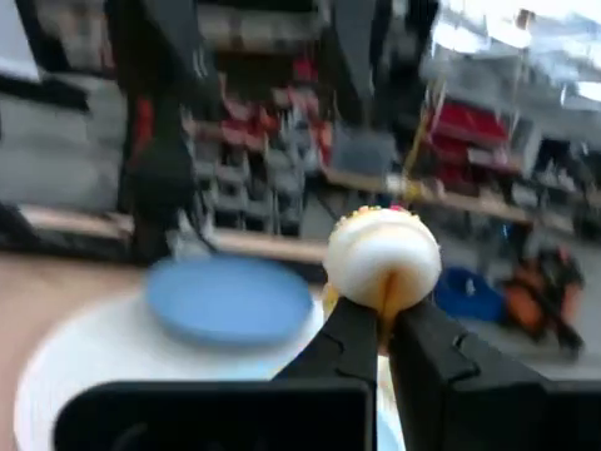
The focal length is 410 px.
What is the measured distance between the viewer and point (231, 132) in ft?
6.815

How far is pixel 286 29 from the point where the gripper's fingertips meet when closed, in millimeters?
144

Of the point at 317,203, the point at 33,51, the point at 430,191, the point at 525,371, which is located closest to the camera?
the point at 525,371

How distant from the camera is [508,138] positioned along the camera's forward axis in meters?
4.213

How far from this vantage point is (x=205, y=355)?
1.352 ft

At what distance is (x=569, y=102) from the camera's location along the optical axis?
4284 millimetres

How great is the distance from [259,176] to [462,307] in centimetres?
147.5

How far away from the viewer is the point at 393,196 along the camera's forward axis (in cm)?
219.4

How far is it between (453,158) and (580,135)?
1843 mm

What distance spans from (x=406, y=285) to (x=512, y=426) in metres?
0.046

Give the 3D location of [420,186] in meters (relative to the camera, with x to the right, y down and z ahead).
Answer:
(0.725, -0.238, 2.388)

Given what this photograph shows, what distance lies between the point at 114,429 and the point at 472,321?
274.5cm

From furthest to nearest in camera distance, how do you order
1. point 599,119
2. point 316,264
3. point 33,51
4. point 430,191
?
point 599,119
point 430,191
point 316,264
point 33,51

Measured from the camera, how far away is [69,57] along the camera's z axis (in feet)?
0.602

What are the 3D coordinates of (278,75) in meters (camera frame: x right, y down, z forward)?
(-0.010, -0.074, 0.202)

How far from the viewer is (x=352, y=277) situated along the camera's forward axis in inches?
3.40

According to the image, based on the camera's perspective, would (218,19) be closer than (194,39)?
No

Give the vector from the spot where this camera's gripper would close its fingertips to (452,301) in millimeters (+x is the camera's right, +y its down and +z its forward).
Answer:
(926, 451, 2324)

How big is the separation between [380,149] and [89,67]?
6.681 ft

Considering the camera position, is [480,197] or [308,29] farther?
[480,197]

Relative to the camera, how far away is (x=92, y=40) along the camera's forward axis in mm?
181

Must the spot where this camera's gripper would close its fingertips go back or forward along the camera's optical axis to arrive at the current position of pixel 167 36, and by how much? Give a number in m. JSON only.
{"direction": "forward", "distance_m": 0.041}

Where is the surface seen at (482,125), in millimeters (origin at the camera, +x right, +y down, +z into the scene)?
(1967, -1075, 4190)

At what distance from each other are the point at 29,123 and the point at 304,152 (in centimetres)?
280.5

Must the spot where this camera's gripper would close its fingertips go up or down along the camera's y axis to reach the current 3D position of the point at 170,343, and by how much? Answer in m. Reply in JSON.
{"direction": "down", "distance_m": 0.100}

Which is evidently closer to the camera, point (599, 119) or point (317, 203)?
point (317, 203)

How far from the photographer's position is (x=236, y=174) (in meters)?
2.146
